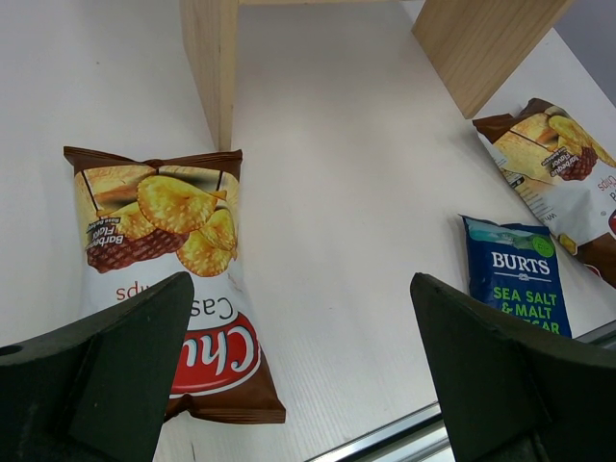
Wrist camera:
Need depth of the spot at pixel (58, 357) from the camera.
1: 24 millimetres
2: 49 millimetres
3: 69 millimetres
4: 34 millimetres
3
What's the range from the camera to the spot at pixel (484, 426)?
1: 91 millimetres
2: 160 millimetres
1
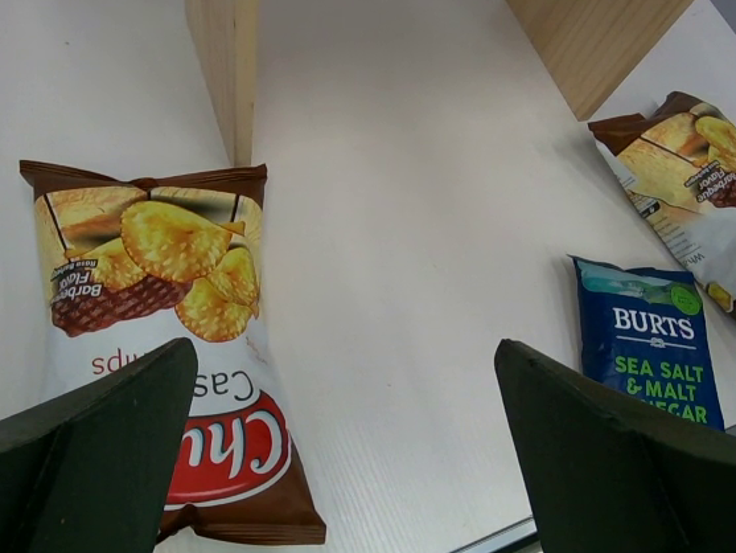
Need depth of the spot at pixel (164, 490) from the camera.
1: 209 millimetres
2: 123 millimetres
2
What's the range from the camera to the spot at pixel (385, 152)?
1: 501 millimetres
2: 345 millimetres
1
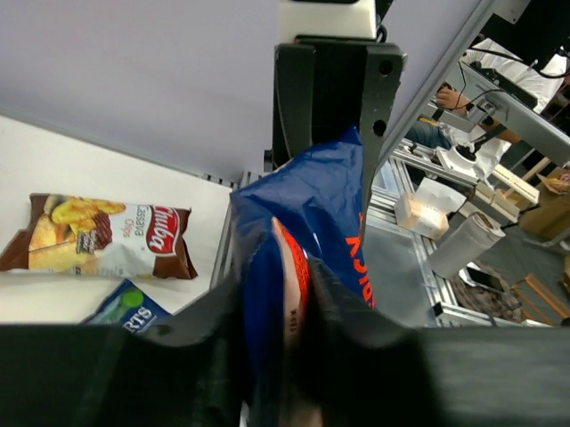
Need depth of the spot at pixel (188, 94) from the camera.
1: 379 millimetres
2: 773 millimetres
2
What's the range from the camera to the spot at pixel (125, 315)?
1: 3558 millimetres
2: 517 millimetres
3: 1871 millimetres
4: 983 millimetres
2
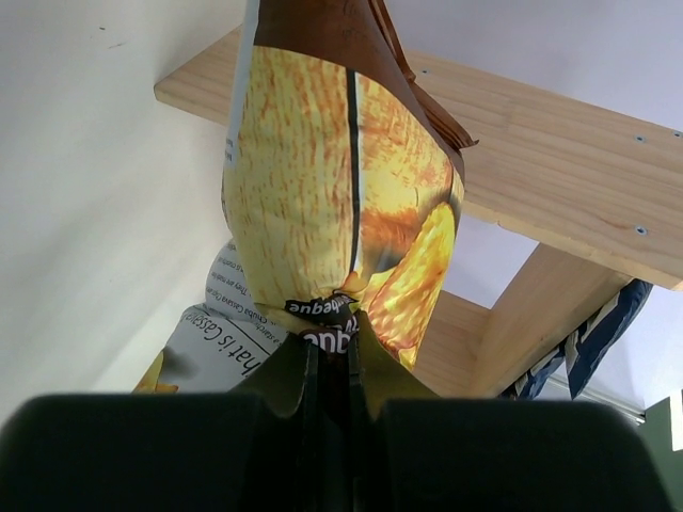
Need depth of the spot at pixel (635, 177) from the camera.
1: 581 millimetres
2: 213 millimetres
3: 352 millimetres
3
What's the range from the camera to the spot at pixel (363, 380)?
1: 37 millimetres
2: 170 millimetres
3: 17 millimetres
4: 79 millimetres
4
